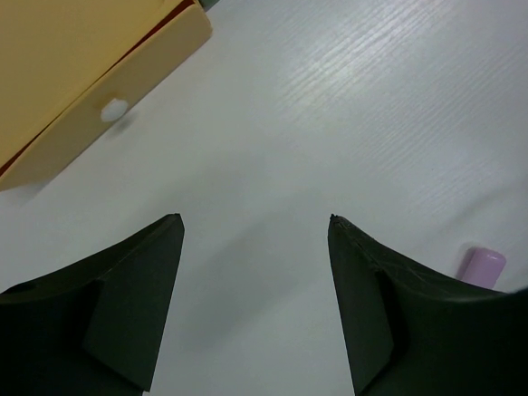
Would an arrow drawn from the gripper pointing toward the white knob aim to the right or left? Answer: left
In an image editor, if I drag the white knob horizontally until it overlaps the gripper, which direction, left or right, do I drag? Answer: right
